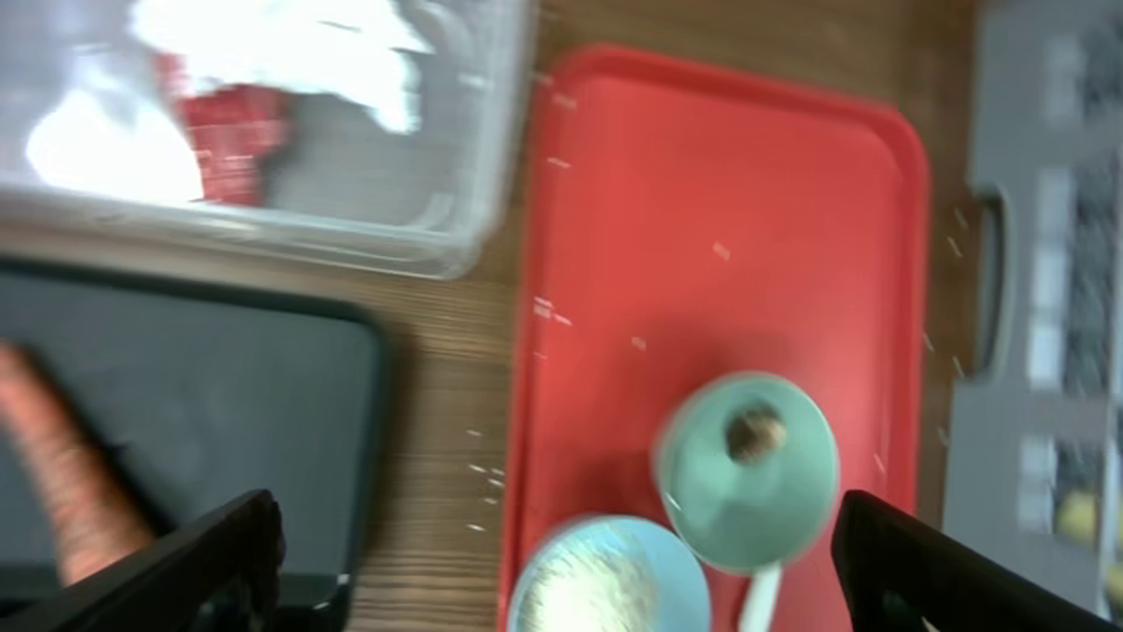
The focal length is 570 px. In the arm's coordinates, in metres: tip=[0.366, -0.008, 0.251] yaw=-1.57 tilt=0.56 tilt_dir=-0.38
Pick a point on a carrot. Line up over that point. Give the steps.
Carrot: at (102, 532)
Going straight down, the gripper lands at: (464, 396)
Offset right in the image: about -0.178 m
Offset up in the image: about -0.064 m
Image right, in the arm's axes = (cos(yaw), sin(yaw)) = (cos(-1.57), sin(-1.57)) = (0.001, -1.000)
Image up, in the arm's axes = (-sin(yaw), cos(yaw)) = (1.000, 0.001)
Move = offset right * image right + offset up * image up = -0.178 * (0.001, -1.000) + (-0.064) * (1.000, 0.001) = (-0.064, 0.178) m
Target = tip + move = (0.366, -0.008) + (-0.064, 0.178) = (0.302, 0.170) m
Distance to move = sqrt((-0.064)^2 + 0.178^2) = 0.189 m
Lined up before the move (within 0.02 m)? 0.189 >= 0.02, so no
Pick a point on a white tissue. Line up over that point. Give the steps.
White tissue: at (306, 46)
Going straight down, the gripper lands at: (464, 396)
Offset right in the image: about -0.092 m
Offset up in the image: about 0.191 m
Image right, in the arm's axes = (cos(yaw), sin(yaw)) = (cos(-1.57), sin(-1.57)) = (0.001, -1.000)
Image up, in the arm's axes = (-sin(yaw), cos(yaw)) = (1.000, 0.001)
Move = offset right * image right + offset up * image up = -0.092 * (0.001, -1.000) + 0.191 * (1.000, 0.001) = (0.191, 0.092) m
Target = tip + move = (0.366, -0.008) + (0.191, 0.092) = (0.557, 0.084) m
Distance to move = sqrt(0.191^2 + 0.092^2) = 0.212 m
Lined up before the move (within 0.02 m)? 0.212 >= 0.02, so no
